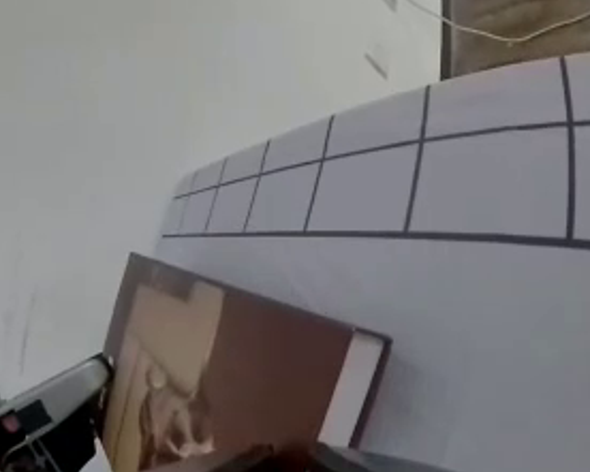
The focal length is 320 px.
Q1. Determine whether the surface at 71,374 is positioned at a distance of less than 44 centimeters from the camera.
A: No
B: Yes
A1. B

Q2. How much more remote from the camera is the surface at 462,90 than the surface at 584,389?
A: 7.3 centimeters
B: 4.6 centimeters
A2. A

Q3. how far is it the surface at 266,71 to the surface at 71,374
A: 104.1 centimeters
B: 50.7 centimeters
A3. B

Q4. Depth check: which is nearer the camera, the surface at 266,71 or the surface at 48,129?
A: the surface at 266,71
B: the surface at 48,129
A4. B

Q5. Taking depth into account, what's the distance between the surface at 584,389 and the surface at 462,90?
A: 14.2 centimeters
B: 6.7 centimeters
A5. A

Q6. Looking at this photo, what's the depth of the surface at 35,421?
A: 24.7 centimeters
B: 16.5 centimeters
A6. B

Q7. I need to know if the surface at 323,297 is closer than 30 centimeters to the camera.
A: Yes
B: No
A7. A

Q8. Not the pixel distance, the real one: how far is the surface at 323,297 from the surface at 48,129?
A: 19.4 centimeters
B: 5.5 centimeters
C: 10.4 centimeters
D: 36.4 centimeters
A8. D

